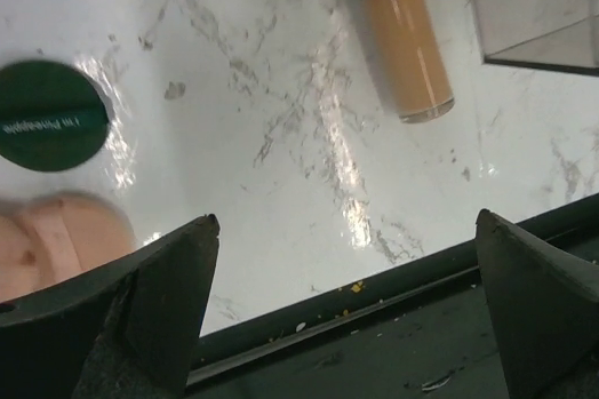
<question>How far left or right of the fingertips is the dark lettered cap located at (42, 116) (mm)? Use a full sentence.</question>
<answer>Relative to the jaws, the side-to-side position of the dark lettered cap located at (42, 116) is 136 millimetres to the left.</answer>
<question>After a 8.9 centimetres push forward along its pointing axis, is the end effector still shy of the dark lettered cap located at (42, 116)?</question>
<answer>Nope.</answer>
